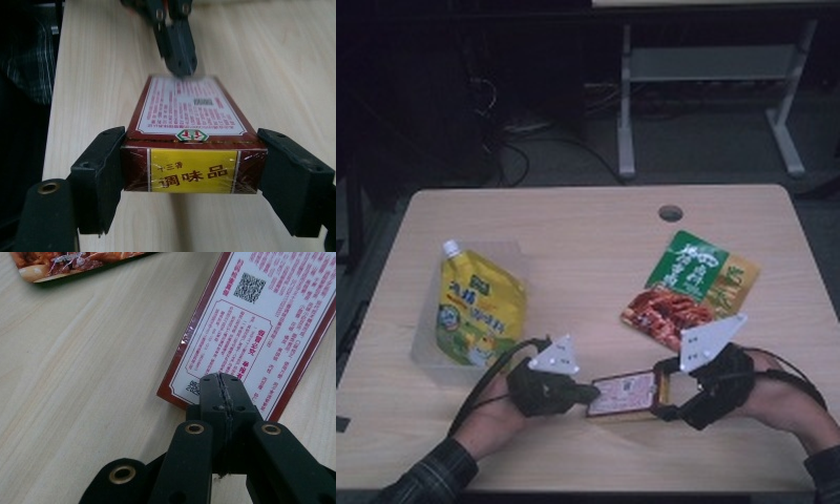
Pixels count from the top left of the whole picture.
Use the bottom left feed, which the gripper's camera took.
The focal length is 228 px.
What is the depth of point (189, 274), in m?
0.188
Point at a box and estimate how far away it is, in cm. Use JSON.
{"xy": [270, 314], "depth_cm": 11.5}
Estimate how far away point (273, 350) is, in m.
0.117
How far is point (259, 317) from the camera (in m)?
0.116
